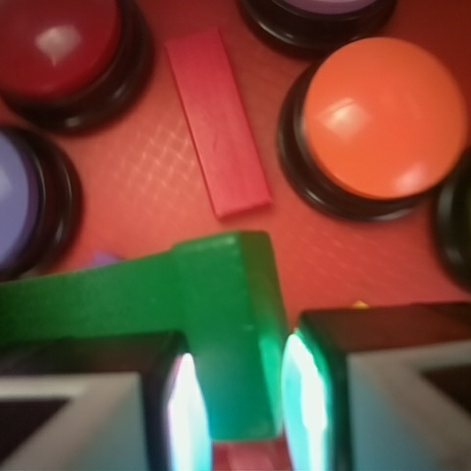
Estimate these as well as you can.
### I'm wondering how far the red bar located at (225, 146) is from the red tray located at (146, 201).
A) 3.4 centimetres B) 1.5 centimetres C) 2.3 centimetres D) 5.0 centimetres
D)

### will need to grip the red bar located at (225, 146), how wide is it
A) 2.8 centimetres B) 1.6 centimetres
A)

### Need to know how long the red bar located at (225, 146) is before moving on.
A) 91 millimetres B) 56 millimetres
A)

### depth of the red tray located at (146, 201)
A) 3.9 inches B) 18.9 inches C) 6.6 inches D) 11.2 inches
C)

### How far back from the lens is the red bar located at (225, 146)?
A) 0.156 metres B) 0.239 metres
A)

